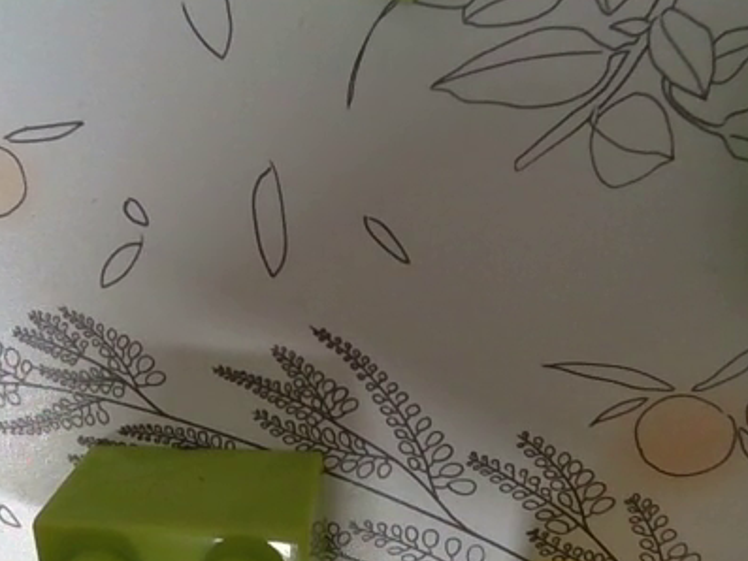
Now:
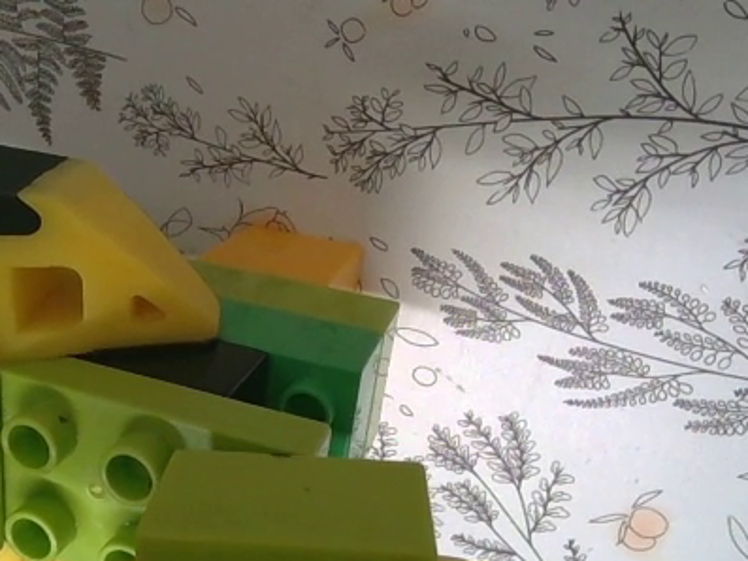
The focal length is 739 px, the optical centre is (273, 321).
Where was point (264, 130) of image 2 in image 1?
out of view
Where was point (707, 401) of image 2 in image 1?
out of view
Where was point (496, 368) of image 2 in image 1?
out of view
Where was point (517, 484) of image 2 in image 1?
out of view
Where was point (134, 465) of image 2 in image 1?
moved
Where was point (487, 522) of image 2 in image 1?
out of view
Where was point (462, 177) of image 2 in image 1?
out of view
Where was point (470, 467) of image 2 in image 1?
out of view
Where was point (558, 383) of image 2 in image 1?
out of view
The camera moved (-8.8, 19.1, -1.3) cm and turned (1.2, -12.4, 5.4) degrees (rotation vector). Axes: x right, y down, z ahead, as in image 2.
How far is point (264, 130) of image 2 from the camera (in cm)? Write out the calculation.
In image 1: out of view, so can't triangulate
Depth: about 19.1 cm
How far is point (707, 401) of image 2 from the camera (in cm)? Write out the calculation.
In image 1: out of view, so can't triangulate
Depth: about 17.7 cm
